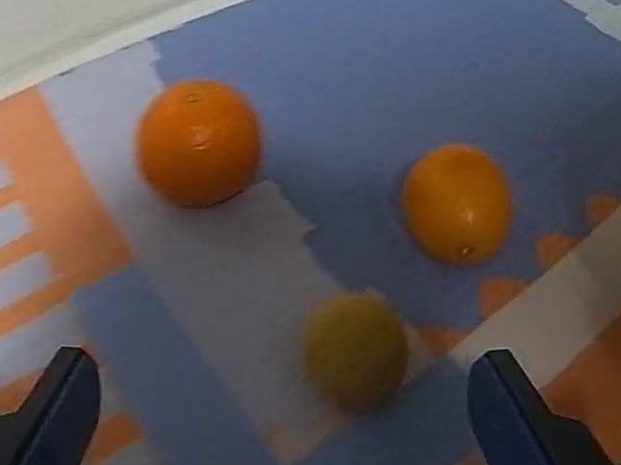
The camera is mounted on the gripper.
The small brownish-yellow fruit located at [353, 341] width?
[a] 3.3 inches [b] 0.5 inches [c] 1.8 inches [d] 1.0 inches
[d]
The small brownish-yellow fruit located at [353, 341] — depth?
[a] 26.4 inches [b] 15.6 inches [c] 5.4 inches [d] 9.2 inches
[c]
